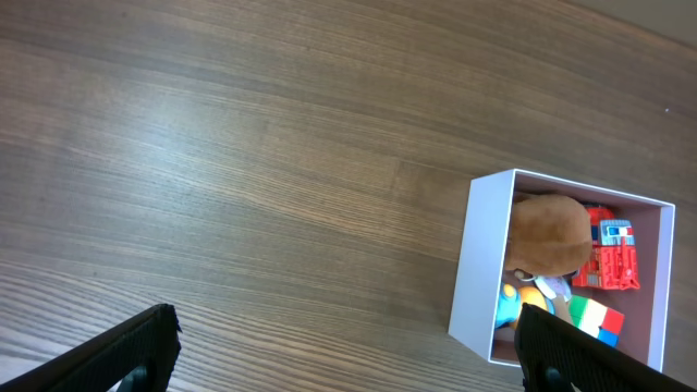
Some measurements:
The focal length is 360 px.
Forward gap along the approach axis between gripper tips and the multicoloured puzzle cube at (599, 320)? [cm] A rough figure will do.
22cm
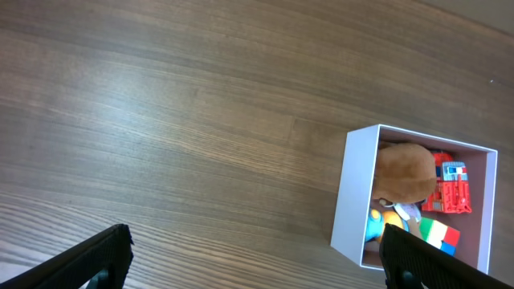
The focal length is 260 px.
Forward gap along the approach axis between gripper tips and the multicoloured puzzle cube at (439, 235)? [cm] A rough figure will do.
22cm
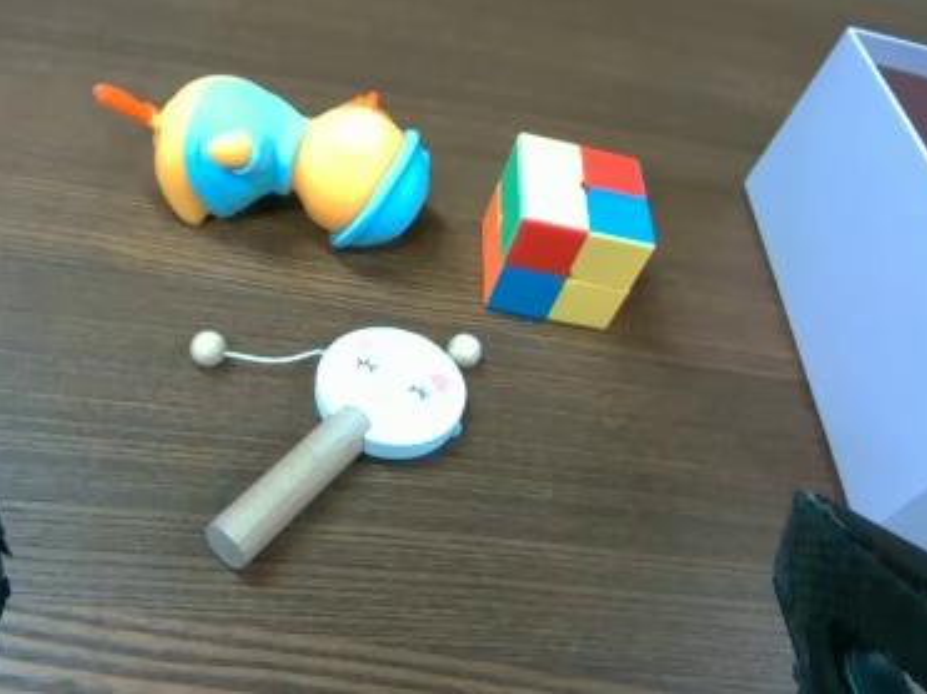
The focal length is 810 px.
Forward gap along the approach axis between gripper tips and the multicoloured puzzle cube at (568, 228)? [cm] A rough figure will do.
19cm
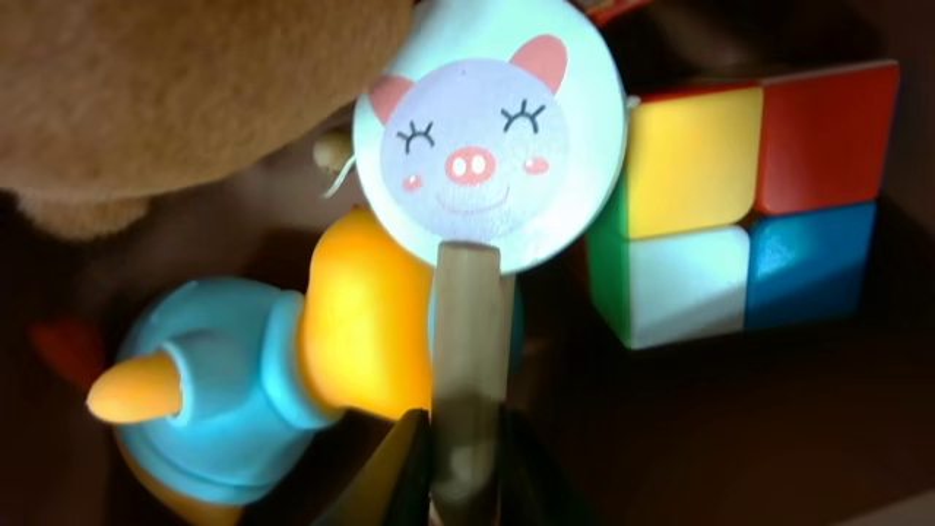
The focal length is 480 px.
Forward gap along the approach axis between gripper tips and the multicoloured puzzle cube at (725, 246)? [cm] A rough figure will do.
2cm
